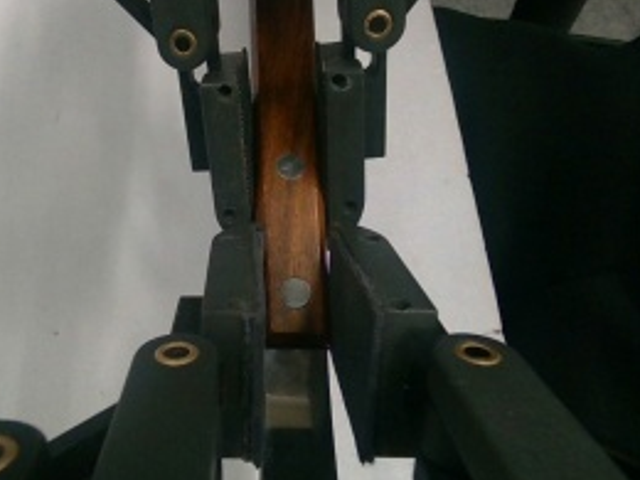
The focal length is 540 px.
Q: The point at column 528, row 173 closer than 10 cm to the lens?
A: No
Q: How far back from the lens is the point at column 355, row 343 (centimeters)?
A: 7.9 cm
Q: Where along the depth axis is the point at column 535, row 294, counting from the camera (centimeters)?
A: 24.1 cm
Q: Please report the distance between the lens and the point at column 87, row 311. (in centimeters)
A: 15.0 cm
